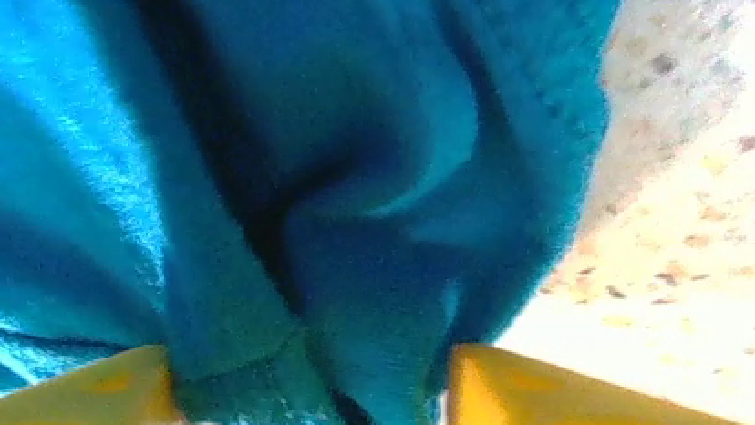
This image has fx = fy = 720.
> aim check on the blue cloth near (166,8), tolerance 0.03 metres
No
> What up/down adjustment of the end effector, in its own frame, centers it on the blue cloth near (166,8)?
4.6 centimetres up
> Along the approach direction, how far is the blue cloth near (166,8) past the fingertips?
1.4 centimetres
